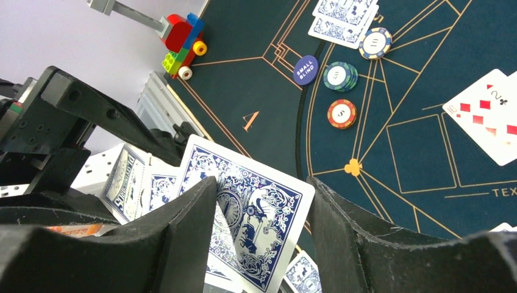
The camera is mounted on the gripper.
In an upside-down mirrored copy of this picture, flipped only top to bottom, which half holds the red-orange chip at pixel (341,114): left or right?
right
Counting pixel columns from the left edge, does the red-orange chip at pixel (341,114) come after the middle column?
yes
